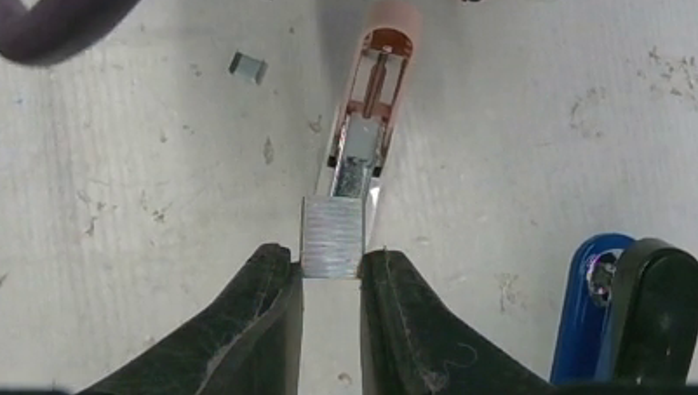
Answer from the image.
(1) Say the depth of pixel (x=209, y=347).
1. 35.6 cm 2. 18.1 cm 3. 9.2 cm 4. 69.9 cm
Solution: 3
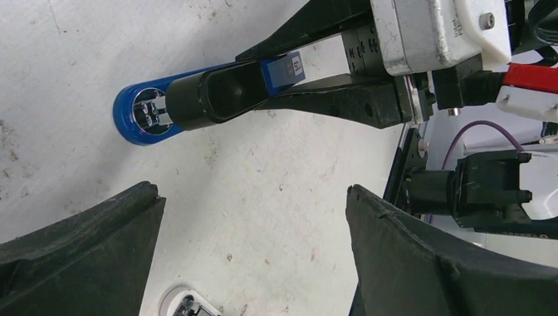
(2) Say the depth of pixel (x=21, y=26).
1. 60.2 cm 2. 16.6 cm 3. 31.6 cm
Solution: 2
